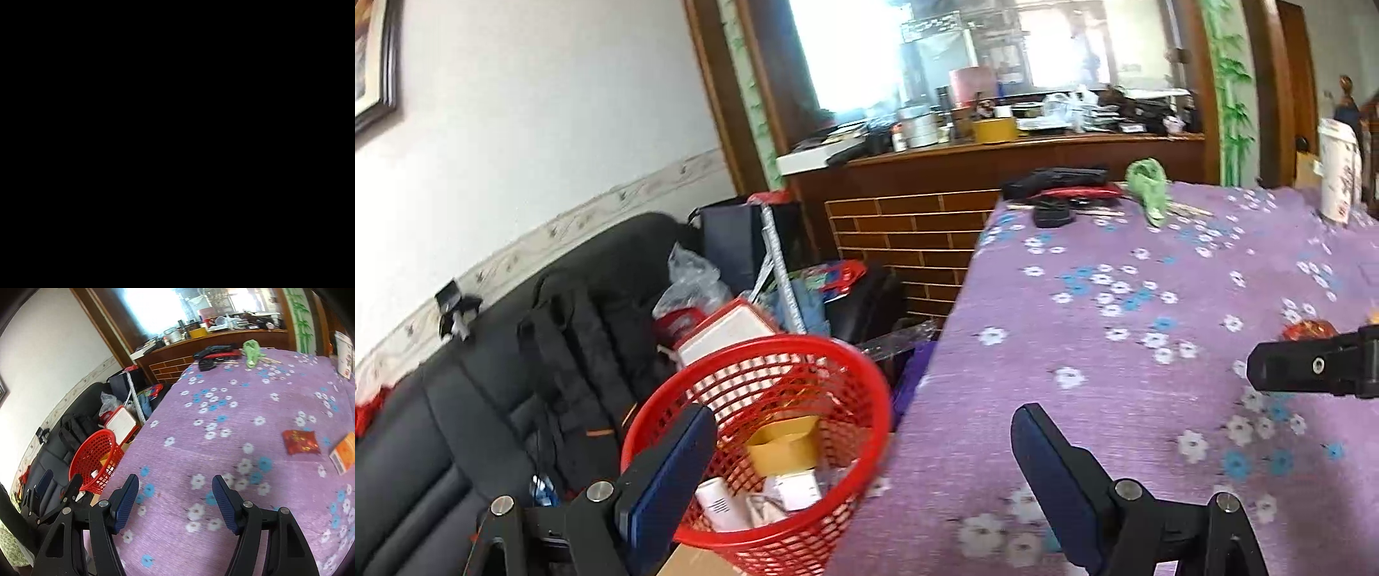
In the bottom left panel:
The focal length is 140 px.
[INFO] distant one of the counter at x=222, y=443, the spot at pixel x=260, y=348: spot at pixel x=260, y=348
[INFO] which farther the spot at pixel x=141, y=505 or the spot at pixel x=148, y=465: spot at pixel x=148, y=465
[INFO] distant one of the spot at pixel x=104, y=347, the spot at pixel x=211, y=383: spot at pixel x=104, y=347
